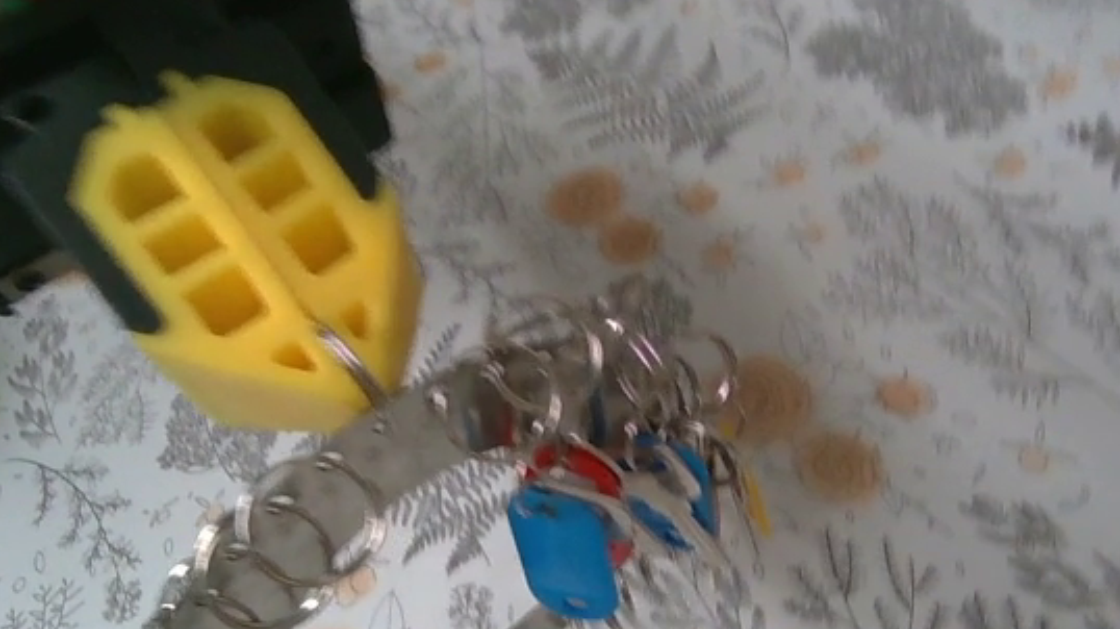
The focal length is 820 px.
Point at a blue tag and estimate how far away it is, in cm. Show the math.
Location: (563, 536)
Opposite edges: (520, 557), (609, 550)
Size in pixels = √((609 − 520)² + (557 − 550)²) = 89 px
True size ≈ 2.0 cm
Depth = focal length × true size / size in pixels = 820 × 2.0 / 89 = 18.4 cm
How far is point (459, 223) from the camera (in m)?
0.414
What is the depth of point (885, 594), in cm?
26.4
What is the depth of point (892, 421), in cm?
29.8
